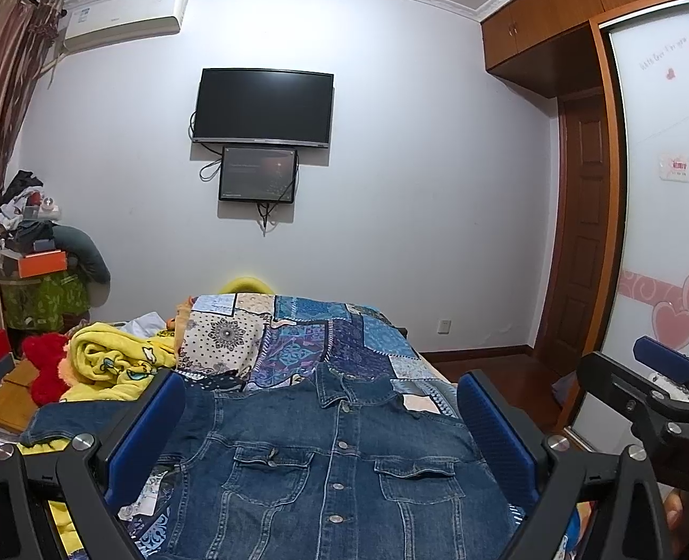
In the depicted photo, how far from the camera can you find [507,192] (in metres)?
1.991

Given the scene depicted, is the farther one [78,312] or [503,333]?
[503,333]

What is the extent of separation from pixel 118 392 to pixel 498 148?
2337 mm

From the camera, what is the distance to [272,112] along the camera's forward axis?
152.2 cm

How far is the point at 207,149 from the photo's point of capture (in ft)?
5.064

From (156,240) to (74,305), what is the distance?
611 millimetres

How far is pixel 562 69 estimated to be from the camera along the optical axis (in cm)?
138.8

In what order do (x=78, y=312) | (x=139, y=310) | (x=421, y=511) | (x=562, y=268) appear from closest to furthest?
(x=421, y=511)
(x=78, y=312)
(x=139, y=310)
(x=562, y=268)

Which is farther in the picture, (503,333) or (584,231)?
(503,333)

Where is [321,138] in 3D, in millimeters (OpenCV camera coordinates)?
(-112, -747, 1610)

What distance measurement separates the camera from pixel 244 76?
144.1cm

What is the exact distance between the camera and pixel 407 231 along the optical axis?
1.894 meters

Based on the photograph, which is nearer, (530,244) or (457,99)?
(457,99)

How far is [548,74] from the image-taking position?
1521 mm

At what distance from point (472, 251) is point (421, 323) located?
1.891 ft

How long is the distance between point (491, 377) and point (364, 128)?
67.62 inches

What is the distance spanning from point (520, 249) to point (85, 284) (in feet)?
9.431

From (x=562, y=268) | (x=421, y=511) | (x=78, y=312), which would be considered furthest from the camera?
(x=562, y=268)

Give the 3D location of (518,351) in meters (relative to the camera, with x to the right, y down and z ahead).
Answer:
(1.392, 0.565, 2.295)

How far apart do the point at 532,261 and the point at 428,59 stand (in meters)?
1.594

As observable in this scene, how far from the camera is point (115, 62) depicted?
4.141ft

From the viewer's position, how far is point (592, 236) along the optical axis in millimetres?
1673

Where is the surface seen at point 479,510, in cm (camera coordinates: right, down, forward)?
(18.2, 29.7, 32.0)
